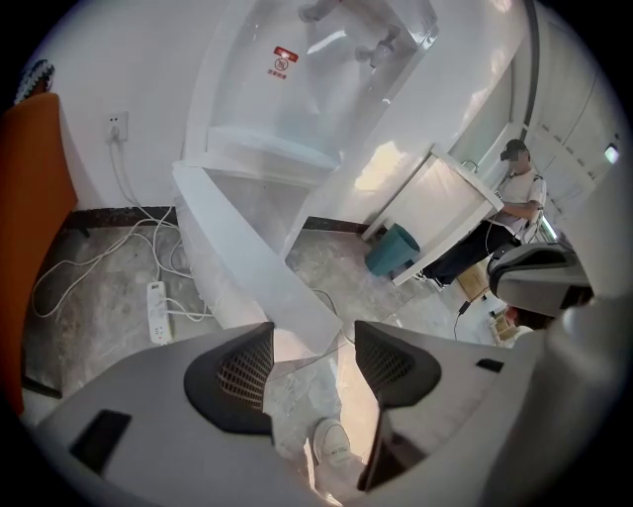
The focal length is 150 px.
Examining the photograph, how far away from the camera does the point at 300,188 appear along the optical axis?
0.374 meters

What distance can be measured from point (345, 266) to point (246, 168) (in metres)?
0.709

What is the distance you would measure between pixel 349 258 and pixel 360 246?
21.5cm

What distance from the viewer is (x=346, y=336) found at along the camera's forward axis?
540mm

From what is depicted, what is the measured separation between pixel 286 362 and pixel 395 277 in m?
0.865

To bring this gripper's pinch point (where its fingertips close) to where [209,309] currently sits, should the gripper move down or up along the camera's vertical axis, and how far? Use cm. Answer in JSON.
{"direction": "down", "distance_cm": 12.0}

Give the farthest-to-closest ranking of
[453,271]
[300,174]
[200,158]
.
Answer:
[453,271] → [300,174] → [200,158]

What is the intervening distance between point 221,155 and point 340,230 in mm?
908

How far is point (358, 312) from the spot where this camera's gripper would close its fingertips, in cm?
61.8

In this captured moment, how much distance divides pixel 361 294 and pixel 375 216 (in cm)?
62.2

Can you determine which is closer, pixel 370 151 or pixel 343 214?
pixel 370 151

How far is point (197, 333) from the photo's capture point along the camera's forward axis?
0.322 m

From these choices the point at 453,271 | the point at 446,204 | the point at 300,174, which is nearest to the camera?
the point at 300,174

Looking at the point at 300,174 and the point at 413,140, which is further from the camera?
the point at 413,140

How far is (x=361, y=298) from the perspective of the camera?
717 mm

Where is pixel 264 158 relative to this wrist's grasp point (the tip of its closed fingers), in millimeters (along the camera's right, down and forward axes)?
(-83, -189, 82)

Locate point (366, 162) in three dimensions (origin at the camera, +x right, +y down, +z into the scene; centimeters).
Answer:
(24.2, -42.6, 63.6)

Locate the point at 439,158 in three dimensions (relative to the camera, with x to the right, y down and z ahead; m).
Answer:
(0.728, -0.546, 0.645)

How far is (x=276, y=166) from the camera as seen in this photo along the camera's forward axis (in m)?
0.212

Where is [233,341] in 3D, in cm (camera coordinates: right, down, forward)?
(-4.1, 4.5, 6.2)

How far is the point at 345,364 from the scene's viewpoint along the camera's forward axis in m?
0.459

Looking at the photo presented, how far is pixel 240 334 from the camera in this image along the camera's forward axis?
0.071m

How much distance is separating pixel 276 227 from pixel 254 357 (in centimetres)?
45.1

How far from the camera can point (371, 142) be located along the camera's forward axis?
0.547 m

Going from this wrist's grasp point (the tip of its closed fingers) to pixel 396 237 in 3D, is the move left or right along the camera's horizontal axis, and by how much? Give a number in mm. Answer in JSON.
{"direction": "right", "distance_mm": 424}

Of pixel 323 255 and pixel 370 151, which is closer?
pixel 370 151

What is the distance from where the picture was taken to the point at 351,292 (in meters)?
0.711
